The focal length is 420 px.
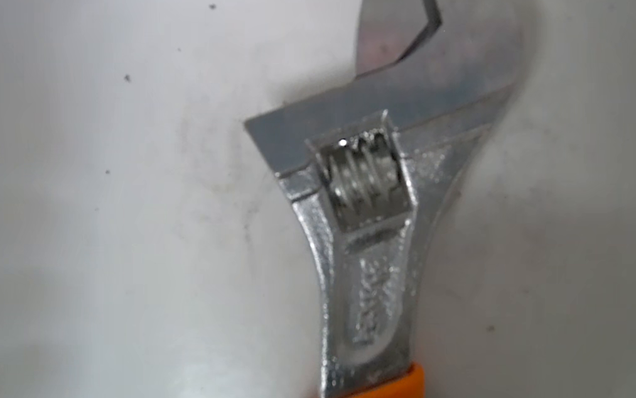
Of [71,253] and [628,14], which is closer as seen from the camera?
[628,14]

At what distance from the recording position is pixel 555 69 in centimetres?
8.3

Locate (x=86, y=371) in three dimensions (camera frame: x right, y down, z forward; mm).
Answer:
(-52, 37, 101)

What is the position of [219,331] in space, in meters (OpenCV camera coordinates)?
(-0.021, 0.028, 0.096)

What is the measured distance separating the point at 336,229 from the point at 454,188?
2.6 cm

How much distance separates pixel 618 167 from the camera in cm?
8.2

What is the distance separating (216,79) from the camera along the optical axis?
9.5 cm

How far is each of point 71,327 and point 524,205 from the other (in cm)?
10.4

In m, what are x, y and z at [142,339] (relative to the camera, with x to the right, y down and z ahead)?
(-0.039, 0.030, 0.099)

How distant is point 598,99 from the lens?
3.21 inches

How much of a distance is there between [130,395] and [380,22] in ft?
0.310

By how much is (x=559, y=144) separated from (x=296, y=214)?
5.6 centimetres

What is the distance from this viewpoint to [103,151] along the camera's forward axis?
0.326 ft

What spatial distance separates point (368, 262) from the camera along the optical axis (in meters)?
0.087

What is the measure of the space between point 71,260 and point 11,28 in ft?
0.157

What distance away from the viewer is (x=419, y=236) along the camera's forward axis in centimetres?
8.6

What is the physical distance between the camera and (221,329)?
0.096 metres

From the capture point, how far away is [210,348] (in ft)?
0.317
